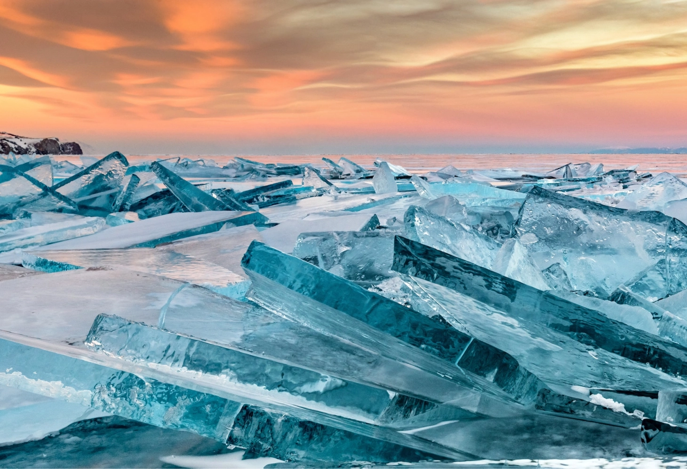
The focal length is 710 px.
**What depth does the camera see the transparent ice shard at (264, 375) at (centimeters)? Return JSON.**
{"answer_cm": 238.1}

